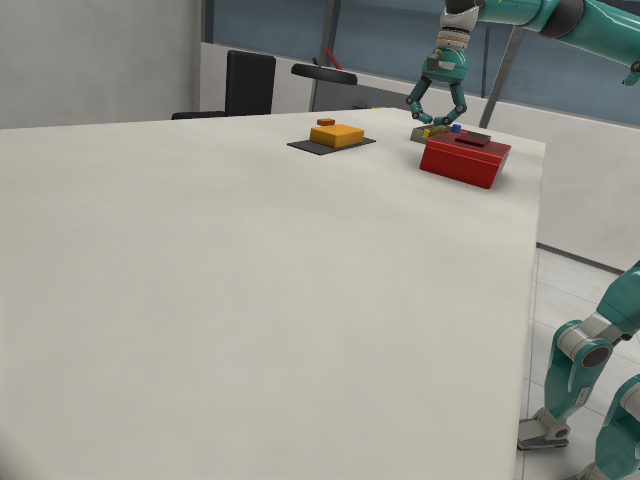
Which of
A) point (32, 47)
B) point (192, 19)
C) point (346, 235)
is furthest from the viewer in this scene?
point (192, 19)

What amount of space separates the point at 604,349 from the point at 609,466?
12.68 inches

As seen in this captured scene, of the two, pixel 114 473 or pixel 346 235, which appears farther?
pixel 346 235

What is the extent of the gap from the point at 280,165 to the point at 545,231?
9.001ft

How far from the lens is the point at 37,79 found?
3.079m

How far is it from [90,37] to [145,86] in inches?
26.48

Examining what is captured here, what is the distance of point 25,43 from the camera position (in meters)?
2.925

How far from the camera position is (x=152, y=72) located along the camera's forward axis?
154.39 inches

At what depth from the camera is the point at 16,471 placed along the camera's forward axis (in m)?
0.149

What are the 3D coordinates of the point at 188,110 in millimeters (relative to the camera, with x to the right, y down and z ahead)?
(-1640, -1615, 4496)

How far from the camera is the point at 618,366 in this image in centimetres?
165.8

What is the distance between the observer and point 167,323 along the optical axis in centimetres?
23.4

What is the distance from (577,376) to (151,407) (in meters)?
1.212

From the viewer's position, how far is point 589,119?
245.4 cm

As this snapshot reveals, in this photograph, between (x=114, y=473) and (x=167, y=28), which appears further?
(x=167, y=28)

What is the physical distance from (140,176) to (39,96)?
3672 millimetres

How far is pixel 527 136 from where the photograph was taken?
2571mm

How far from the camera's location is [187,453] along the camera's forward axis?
16.4 cm

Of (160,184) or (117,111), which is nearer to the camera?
(160,184)

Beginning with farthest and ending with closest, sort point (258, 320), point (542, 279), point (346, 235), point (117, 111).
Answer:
point (117, 111) → point (542, 279) → point (346, 235) → point (258, 320)

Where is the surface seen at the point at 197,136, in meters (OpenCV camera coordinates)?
(-0.227, -0.192, 0.669)

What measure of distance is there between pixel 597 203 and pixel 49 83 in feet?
14.700

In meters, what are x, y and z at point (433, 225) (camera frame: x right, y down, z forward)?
(0.147, -0.019, 0.467)
